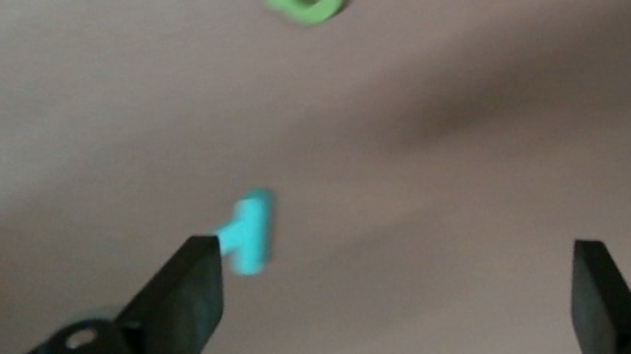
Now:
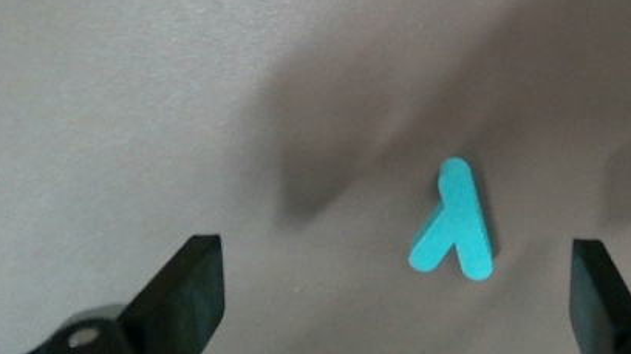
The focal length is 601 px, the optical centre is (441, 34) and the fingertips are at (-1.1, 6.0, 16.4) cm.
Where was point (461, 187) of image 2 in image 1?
[258, 209]
